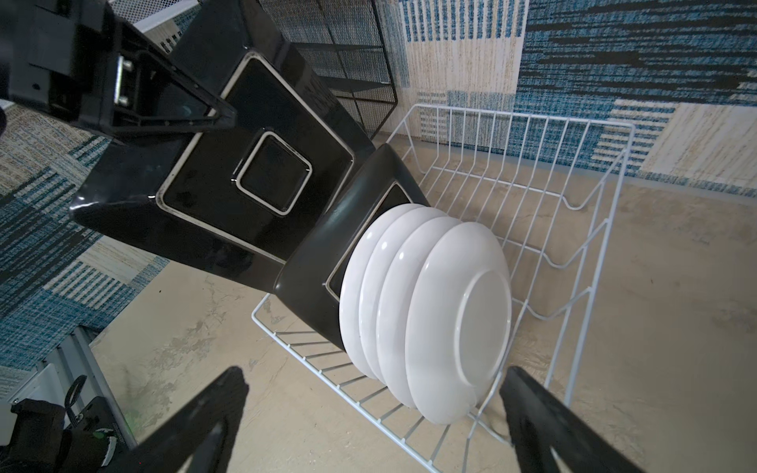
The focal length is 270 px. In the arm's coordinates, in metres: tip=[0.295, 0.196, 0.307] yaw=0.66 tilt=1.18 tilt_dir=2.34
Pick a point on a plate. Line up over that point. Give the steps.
Plate: at (461, 304)
Where the gripper would land: (436, 443)
Error right in the picture ≈ 0.048 m
Error up in the picture ≈ 0.087 m
Picture right, in the arm's axes = (cos(yaw), sin(yaw)) = (cos(0.66), sin(0.66)) = (0.790, 0.613)
Picture up, in the arm's axes = (-sin(yaw), cos(yaw)) = (-0.613, 0.790)
Move = error right × picture right + error up × picture up = 0.048 × (0.790, 0.613) + 0.087 × (-0.613, 0.790) = (-0.015, 0.098) m
Target = tip + move = (0.295, 0.196) + (-0.015, 0.098) = (0.280, 0.294) m
Distance to move = √((-0.015)² + 0.098²) = 0.099 m
Lined up to begin with (within 0.02 m)? 0.099 ≥ 0.02, so no
